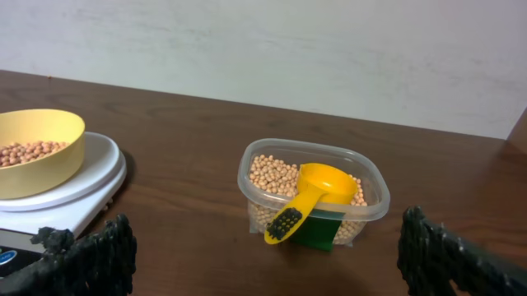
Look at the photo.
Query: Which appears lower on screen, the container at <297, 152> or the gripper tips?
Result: The gripper tips are lower in the picture.
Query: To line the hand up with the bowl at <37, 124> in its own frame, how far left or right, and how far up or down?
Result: The in-plane displacement from the gripper axis to the bowl at <37, 124> amounts to 269 millimeters to the left and 36 millimeters down.
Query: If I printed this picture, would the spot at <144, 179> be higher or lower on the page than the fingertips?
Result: In the picture, the spot at <144, 179> appears higher than the fingertips.
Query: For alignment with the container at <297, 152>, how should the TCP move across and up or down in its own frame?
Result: Move the gripper 46 millimeters to the right and 79 millimeters down.
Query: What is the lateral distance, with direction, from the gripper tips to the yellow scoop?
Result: Close to 67 millimeters to the right.
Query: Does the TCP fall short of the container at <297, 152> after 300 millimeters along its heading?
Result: nope
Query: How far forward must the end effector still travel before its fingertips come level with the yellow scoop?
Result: Roughly 188 millimeters ahead of the tips.
